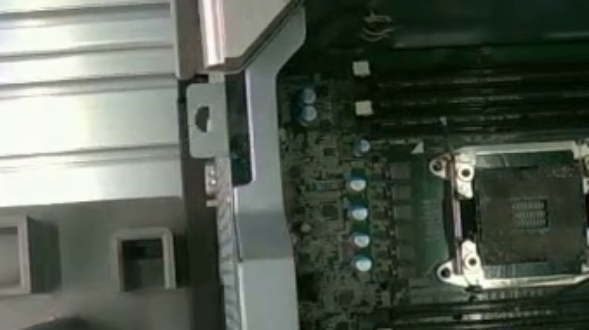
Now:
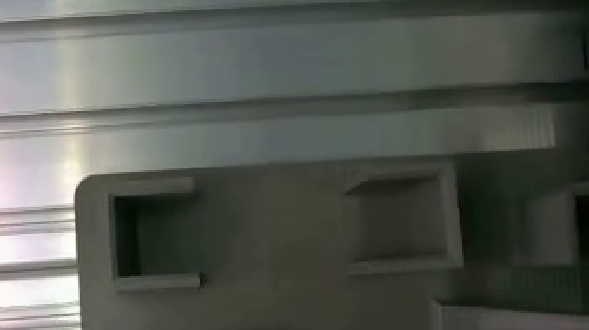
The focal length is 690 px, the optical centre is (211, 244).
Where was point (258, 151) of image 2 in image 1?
out of view
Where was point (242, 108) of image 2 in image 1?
out of view
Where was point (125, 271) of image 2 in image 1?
out of view
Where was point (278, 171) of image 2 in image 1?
out of view
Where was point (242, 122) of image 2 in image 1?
out of view
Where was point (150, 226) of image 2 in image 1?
out of view
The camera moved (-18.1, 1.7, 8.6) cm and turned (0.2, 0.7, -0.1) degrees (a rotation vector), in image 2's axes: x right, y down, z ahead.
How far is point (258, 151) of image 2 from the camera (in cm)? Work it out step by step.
In image 1: out of view, so can't triangulate
Depth ≈ 28.6 cm
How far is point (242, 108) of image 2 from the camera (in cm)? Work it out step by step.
In image 1: out of view, so can't triangulate
Depth ≈ 28.8 cm
